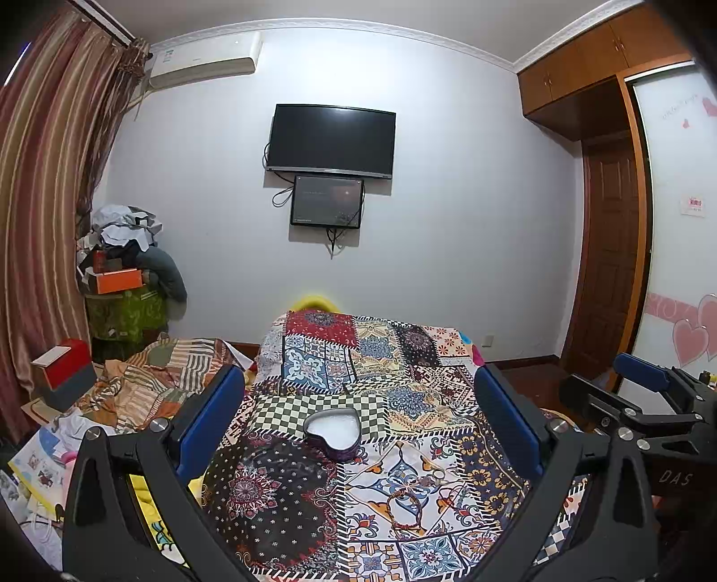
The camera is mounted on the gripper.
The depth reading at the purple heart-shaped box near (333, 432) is 42 centimeters.
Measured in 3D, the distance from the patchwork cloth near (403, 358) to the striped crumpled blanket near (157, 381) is 85 centimeters.
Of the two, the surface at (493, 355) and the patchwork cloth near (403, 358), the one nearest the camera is the patchwork cloth near (403, 358).
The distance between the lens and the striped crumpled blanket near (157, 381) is 71 centimeters.
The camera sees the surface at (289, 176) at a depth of 149 centimeters.
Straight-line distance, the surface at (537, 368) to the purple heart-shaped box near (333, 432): 223 centimeters.
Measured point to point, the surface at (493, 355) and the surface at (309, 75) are 240 centimeters apart.
